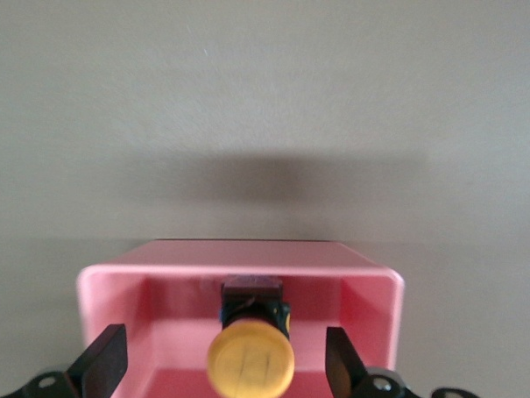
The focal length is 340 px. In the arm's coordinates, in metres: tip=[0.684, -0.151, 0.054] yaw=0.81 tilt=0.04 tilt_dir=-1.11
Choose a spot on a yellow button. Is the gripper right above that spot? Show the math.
Yellow button: pixel (250, 358)
Spot straight below the gripper: (229, 335)
Gap right in the image ~ 0.010 m
Gap up in the image ~ 0.001 m
Image right, in the arm's axes = (cos(yaw), sin(yaw)) = (cos(0.81), sin(0.81)) = (0.689, 0.724)
Image up, in the arm's axes = (-sin(yaw), cos(yaw)) = (-0.724, 0.689)
Move = gap right * image right + gap up * image up = 0.010 * (0.689, 0.724) + 0.001 * (-0.724, 0.689) = (0.006, 0.008) m
New position = tip + move = (0.684, -0.151) + (0.006, 0.008) = (0.690, -0.143) m
Length of the move = sqrt(0.006**2 + 0.008**2) = 0.010 m
Lined up (within 0.02 m)? 0.010 < 0.02, so yes
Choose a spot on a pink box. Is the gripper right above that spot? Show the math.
Pink box: pixel (159, 288)
Spot straight below the gripper: (229, 335)
Gap right in the image ~ -0.051 m
Gap up in the image ~ 0.000 m
Image right, in the arm's axes = (cos(yaw), sin(yaw)) = (cos(0.81), sin(0.81)) = (0.689, 0.724)
Image up, in the arm's axes = (-sin(yaw), cos(yaw)) = (-0.724, 0.689)
Move = gap right * image right + gap up * image up = -0.051 * (0.689, 0.724) + 0.000 * (-0.724, 0.689) = (-0.035, -0.037) m
New position = tip + move = (0.684, -0.151) + (-0.035, -0.037) = (0.649, -0.188) m
Length of the move = sqrt((-0.035)**2 + (-0.037)**2) = 0.051 m
Lined up (within 0.02 m)? 0.051 >= 0.02, so no
